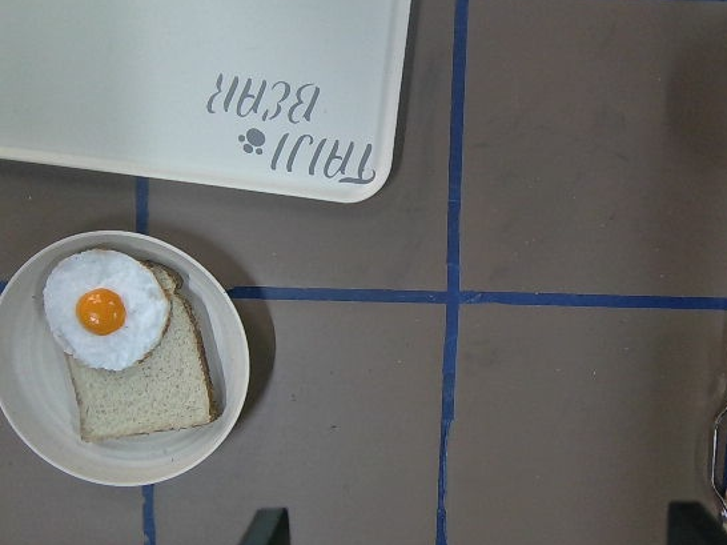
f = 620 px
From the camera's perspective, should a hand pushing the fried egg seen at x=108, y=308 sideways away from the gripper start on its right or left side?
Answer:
right
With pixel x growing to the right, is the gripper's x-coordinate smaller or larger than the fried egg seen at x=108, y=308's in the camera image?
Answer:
larger
